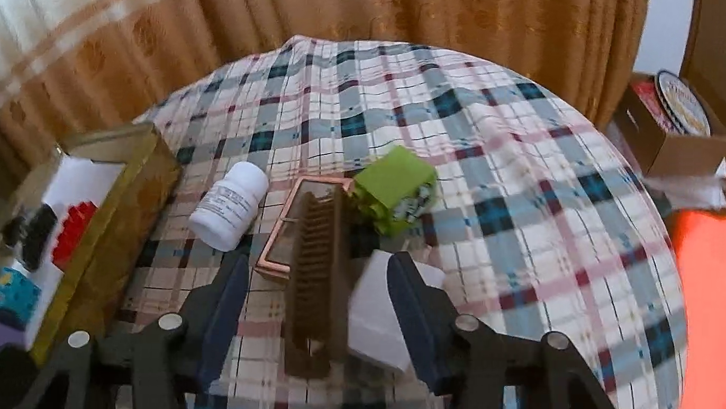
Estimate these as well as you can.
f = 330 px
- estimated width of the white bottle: 34 mm
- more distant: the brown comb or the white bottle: The white bottle
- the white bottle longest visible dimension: 62 mm
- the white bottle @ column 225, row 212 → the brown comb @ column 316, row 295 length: 82 mm
